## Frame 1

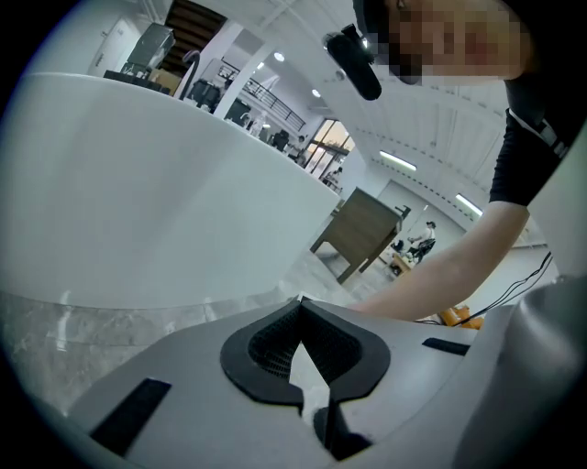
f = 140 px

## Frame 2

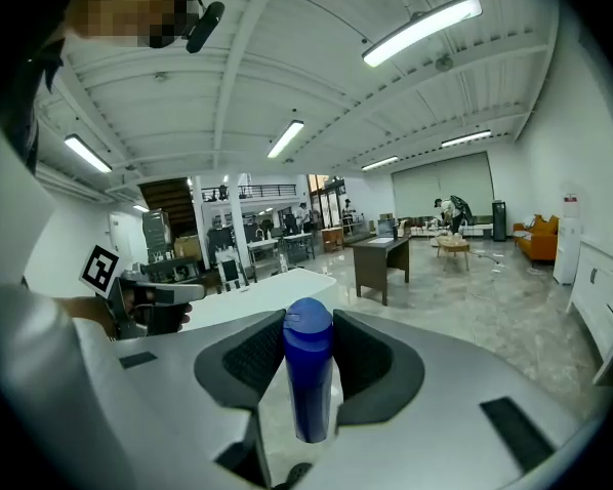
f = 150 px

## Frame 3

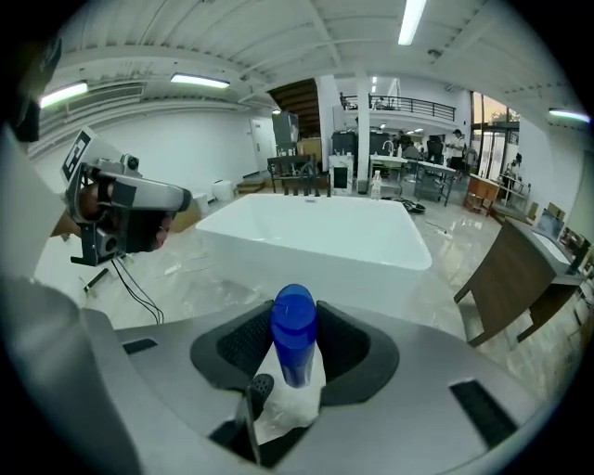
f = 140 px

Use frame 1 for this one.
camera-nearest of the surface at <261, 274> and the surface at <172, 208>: the surface at <172, 208>
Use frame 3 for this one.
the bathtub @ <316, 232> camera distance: 128.8 centimeters
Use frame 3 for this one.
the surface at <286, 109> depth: 333.0 centimeters
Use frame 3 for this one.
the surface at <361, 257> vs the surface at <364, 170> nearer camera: the surface at <361, 257>
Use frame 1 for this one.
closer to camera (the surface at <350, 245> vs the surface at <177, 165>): the surface at <177, 165>
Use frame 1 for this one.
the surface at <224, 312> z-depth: 45.2 centimeters
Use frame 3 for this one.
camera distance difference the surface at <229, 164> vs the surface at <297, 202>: 251.7 centimeters
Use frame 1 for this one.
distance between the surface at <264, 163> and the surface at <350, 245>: 105.6 centimeters
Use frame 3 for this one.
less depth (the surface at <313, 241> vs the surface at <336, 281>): the surface at <336, 281>
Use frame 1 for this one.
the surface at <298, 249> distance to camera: 58.9 centimeters
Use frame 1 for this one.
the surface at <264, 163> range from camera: 26.3 centimeters
